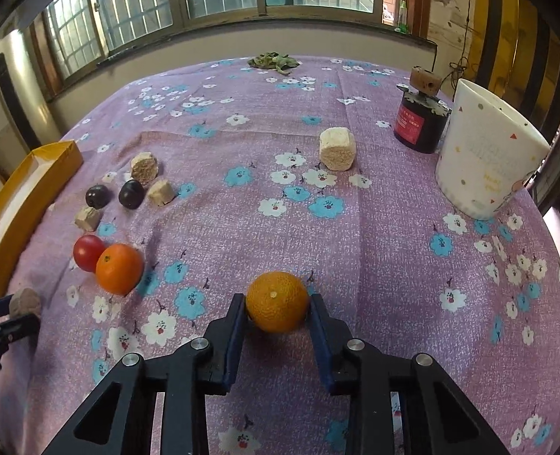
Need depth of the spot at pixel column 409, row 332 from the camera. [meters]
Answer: 0.110 m
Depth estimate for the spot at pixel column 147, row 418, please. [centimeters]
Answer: 4.4 cm
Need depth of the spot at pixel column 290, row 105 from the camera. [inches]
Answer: 11.0 in
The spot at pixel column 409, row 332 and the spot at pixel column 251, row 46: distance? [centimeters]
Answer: 130.5 cm
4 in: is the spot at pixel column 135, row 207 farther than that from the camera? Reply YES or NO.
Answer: YES
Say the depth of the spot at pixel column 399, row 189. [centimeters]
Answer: 18.0 cm
